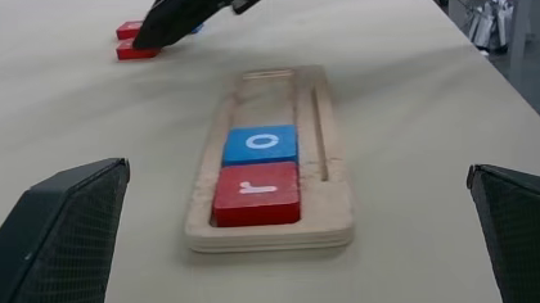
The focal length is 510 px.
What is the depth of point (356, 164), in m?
0.219
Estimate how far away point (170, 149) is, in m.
0.246
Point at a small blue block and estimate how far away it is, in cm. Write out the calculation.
Position in the image: (261, 144)
Endpoints: (226, 146), (296, 143)
Size in pixels = √((296 - 226)² + (146 - 143)²) = 70 px
Actual size ≈ 3.1 cm
Depth = focal length × actual size / size in pixels = 510 × 3.1 / 70 = 22.6 cm
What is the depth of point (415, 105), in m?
0.265
